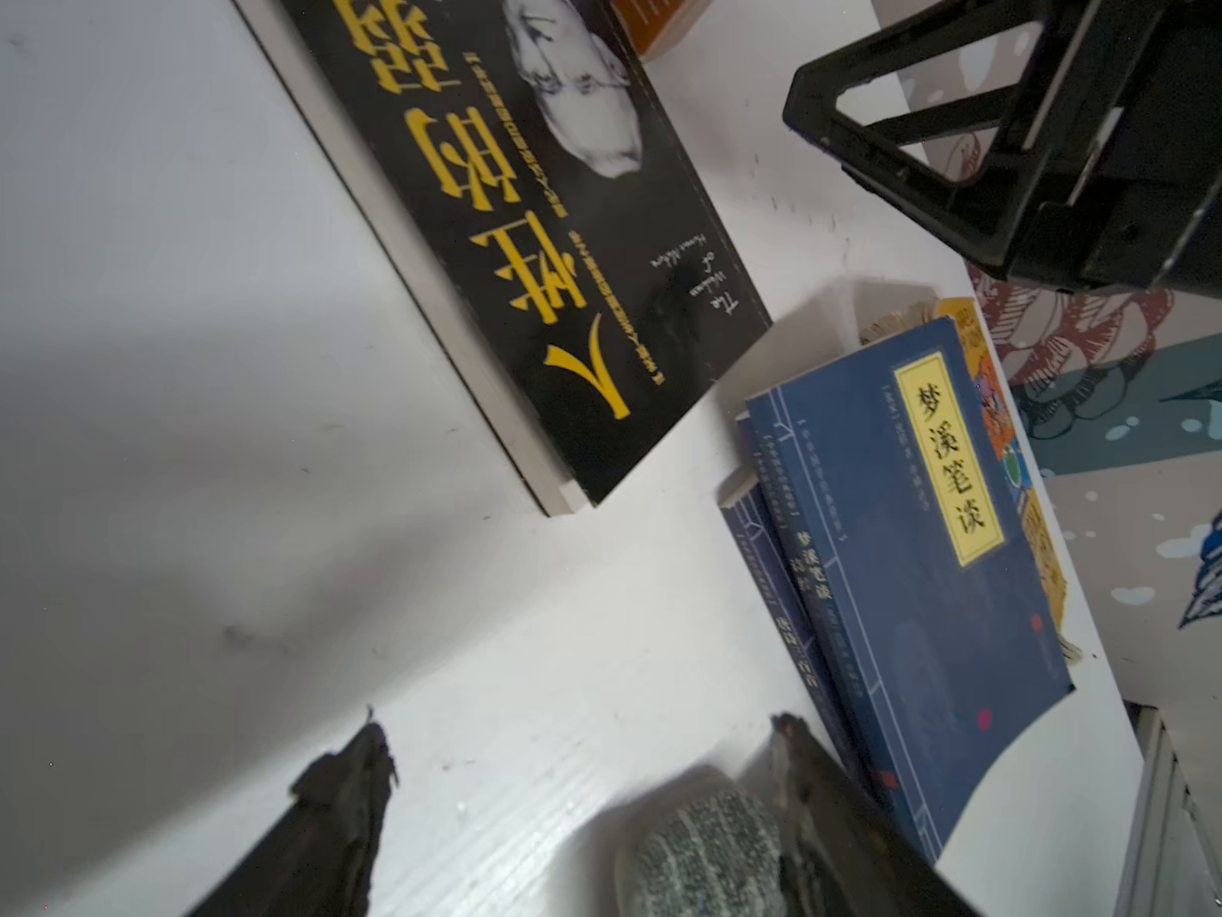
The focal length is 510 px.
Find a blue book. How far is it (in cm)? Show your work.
Position in the image: (910, 549)
Opposite edges: (843, 358), (984, 773)
Span in pixels = √((984 - 843)² + (773 - 358)²) = 438 px
Physical span ≈ 18.2 cm
Distance from the camera = focal length · physical span / span in pixels = 510 · 18.2 / 438 = 21.2 cm
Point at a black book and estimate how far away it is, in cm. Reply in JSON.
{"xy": [487, 119], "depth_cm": 17.1}
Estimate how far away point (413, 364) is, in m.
0.16
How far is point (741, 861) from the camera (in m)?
0.16
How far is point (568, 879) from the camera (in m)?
0.15
